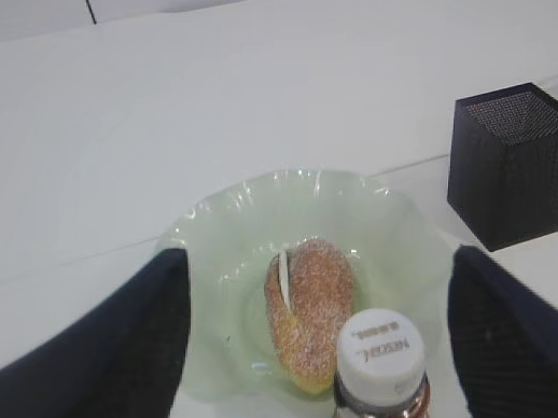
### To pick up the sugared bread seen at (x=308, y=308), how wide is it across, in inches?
2.1in, roughly.

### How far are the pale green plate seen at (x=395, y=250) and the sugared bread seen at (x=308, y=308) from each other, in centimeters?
approx 10.4cm

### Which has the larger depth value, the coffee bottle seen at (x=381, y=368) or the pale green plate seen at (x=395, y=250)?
It's the pale green plate.

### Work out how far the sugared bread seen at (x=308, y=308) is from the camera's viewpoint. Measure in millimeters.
Estimated at 336mm.

